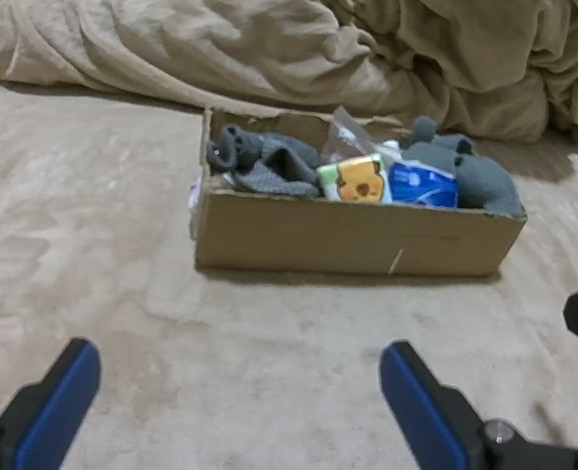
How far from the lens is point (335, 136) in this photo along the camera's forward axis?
1.042ft

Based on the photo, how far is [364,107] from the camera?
0.50 m

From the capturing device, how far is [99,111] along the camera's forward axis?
442 millimetres

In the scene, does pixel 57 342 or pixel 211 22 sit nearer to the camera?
pixel 57 342

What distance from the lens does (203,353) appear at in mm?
230

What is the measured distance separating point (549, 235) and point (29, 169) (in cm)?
55.6

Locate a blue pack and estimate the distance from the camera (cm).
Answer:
[423, 185], 30.2 cm

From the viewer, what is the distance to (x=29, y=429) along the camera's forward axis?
2.53 inches

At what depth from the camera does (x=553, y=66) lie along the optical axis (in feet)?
1.65

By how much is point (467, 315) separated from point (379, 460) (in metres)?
0.14

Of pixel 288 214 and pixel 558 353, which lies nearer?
pixel 288 214

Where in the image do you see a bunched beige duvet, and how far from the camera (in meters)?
[307, 9], 0.421 meters

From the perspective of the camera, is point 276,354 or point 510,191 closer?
point 276,354

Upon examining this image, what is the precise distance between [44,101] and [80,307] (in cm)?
36.9

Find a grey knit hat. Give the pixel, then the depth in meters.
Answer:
(473, 169), 0.316 meters

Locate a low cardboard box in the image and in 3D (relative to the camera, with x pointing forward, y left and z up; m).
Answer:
(347, 239), at (0.272, -0.039, -0.003)

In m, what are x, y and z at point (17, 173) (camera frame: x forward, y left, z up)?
(0.325, 0.257, 0.060)

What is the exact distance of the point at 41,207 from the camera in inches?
11.61

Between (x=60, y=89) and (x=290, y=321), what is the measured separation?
468 mm

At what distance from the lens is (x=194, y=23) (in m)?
0.43

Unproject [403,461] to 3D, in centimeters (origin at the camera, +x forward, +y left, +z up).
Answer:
(20.6, -7.0, -12.9)
